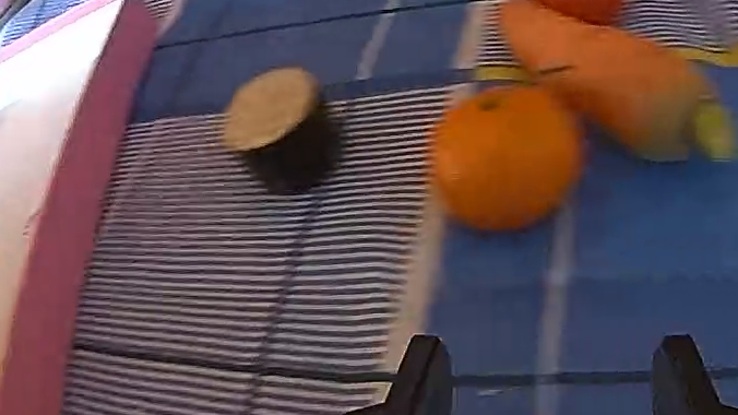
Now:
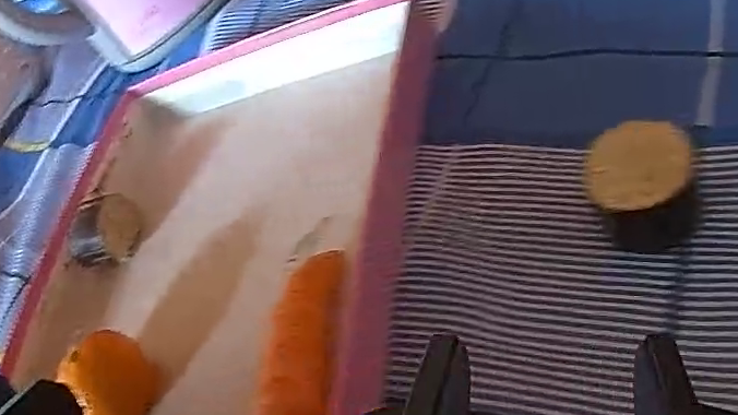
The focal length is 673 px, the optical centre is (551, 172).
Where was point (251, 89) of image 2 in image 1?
[20, 92]
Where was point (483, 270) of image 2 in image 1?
[158, 223]
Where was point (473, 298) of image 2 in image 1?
[146, 248]
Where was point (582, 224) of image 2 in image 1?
[241, 175]
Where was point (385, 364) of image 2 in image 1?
[74, 311]
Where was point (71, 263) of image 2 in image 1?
out of view
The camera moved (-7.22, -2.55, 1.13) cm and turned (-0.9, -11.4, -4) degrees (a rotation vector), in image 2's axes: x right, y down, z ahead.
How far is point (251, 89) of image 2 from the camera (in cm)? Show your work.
Match in image 1: (20, 92)
Lens distortion: too large to triangulate
Depth by eye: about 32.1 cm
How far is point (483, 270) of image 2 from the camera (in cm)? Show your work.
Match in image 1: (158, 223)
Lens distortion: too large to triangulate
Depth by eye: about 21.7 cm
